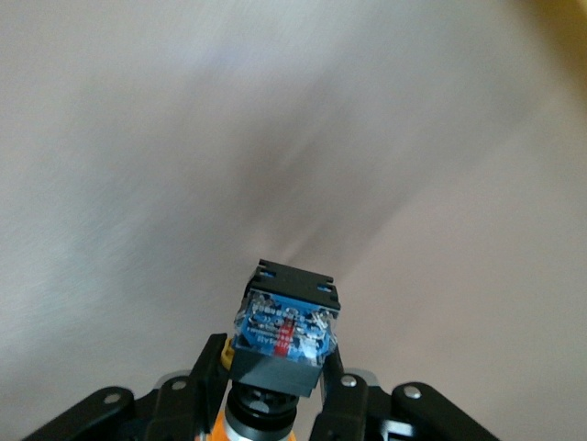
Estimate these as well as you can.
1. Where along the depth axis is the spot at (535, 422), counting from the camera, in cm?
Approximately 30.7 cm.
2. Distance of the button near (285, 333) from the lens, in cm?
Approximately 12.5 cm.
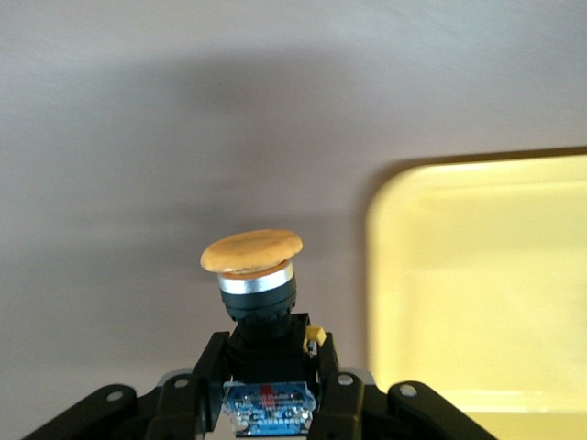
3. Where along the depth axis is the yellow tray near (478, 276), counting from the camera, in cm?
Approximately 25.8 cm.
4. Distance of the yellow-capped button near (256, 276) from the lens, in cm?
Approximately 13.3 cm.
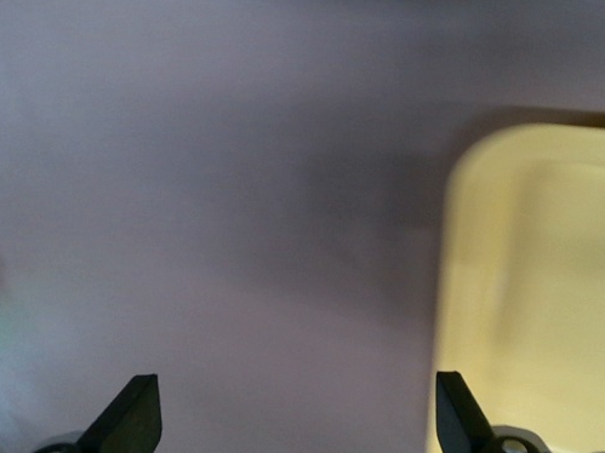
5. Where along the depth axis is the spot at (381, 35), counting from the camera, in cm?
Approximately 20.8 cm.
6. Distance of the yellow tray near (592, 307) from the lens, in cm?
Approximately 22.6 cm.
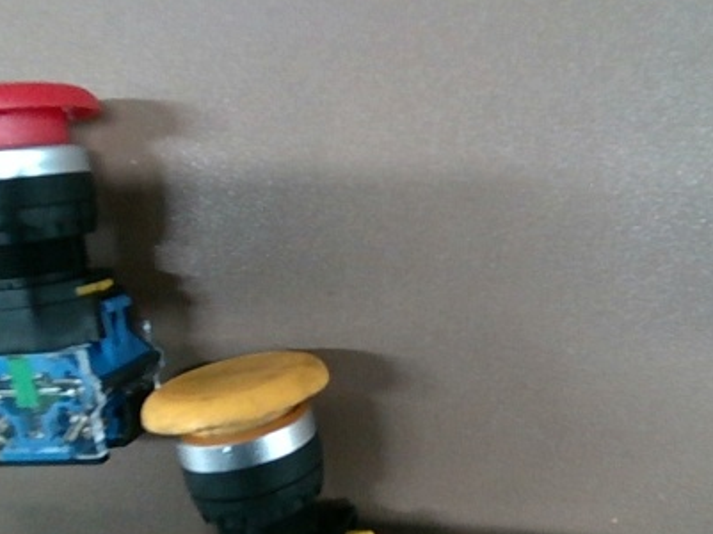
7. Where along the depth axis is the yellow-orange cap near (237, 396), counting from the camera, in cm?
Approximately 13.0 cm.
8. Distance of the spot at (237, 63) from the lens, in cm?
Approximately 15.6 cm.
